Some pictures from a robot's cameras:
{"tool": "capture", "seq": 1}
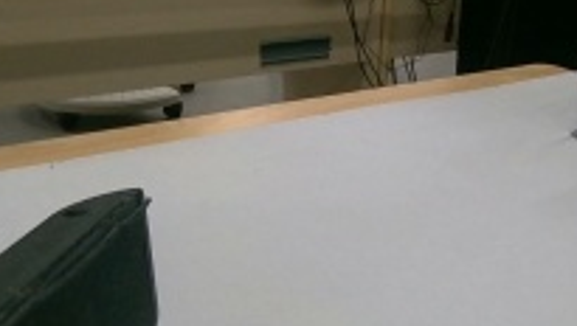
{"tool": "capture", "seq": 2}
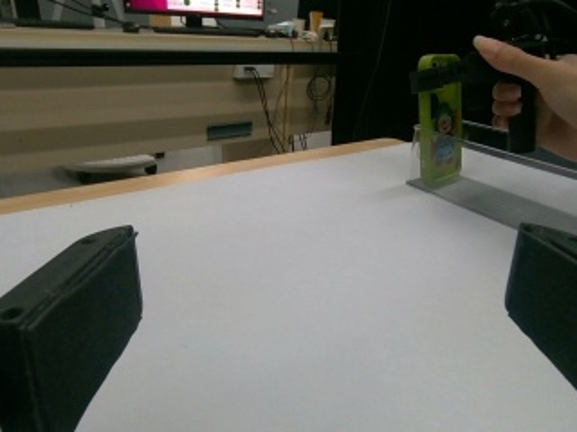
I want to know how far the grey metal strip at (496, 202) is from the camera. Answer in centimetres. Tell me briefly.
44 centimetres or so.
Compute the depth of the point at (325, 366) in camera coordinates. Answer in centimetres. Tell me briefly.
That's 22 centimetres.
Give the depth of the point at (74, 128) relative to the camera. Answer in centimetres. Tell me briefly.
Close to 131 centimetres.
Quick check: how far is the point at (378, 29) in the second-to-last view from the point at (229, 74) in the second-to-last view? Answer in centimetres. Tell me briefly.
Somewhere around 46 centimetres.
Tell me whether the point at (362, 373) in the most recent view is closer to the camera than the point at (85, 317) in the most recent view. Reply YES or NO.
NO.
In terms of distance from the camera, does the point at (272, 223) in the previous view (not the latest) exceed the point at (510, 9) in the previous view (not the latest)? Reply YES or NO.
NO.
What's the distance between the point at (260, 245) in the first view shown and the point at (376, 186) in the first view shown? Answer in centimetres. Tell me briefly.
Looks like 10 centimetres.
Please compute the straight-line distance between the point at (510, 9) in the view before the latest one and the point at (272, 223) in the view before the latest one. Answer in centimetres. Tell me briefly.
I get 133 centimetres.
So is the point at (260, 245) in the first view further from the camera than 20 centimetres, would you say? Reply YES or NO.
YES.
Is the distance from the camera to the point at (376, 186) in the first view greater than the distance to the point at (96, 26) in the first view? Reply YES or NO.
NO.
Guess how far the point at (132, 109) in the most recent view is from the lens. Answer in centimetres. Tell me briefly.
About 139 centimetres from the camera.
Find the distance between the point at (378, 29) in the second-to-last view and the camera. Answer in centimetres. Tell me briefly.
Estimated at 176 centimetres.
